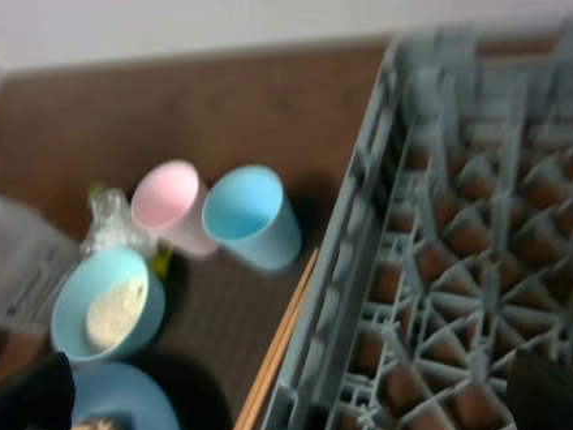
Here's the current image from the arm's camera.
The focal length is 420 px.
1. Give the straight-line distance between the blue plate at pixel (117, 391) and the tool tip. Use centimetres. Round it. Tell me briefly.
Looks like 36 cm.
